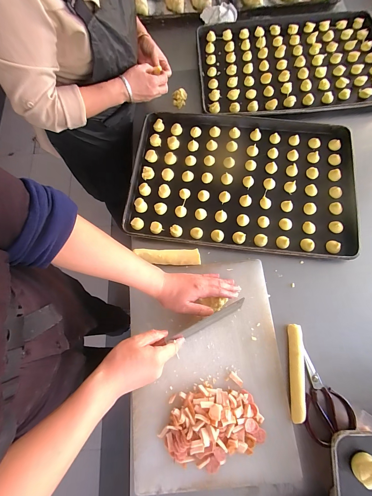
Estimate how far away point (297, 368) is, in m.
0.490
